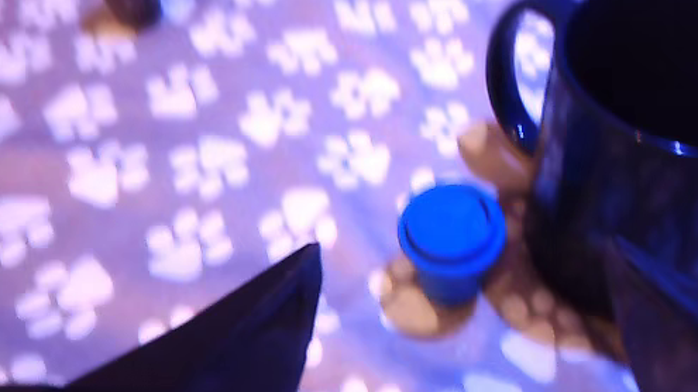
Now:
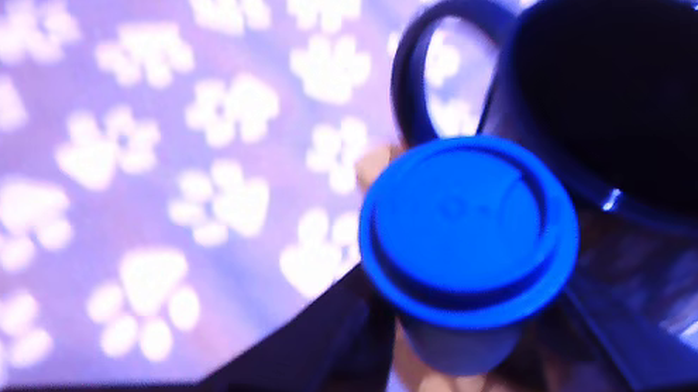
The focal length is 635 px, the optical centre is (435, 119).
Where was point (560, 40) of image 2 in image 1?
[617, 26]
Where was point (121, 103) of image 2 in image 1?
[284, 87]
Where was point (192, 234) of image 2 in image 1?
[333, 181]
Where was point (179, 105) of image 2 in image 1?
[326, 88]
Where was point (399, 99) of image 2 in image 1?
[493, 81]
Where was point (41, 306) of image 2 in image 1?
[227, 224]
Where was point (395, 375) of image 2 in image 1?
[483, 294]
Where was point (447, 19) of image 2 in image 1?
[527, 14]
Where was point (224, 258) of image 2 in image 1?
[356, 199]
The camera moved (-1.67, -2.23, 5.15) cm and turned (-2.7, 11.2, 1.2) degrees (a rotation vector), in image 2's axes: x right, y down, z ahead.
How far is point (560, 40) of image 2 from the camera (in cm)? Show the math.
Same point in image 1: (617, 26)
Lens distortion: small
With the camera's turn undone = (617, 26) rotated by (2.7, -11.2, -1.2) degrees = (487, -3)
Parallax in x = 487 - 560 = -73 px
Pixels from centre = 487 - 435 = 52 px
Depth = (focal length * move right - pixels from centre * move ahead) / parallax = (635 * (-1.67) - 52 * 5.15) / (-73) = (-1060.45 - 267.8) / (-73) = -1328.25 / (-73) = 18.2 cm
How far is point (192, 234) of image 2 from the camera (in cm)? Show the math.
Same point in image 1: (333, 181)
Lens distortion: small
With the camera's turn undone = (333, 181) rotated by (2.7, -11.2, -1.2) degrees = (202, 157)
Parallax in y = 157 - 234 = -77 px
Pixels from centre = 157 - 119 = 38 px
Depth = (focal length * move down - pixels from centre * move ahead) / parallax = (635 * (-2.23) - 38 * 5.15) / (-77) = (-1416.05 - 195.7) / (-77) = -1611.75 / (-77) = 20.9 cm
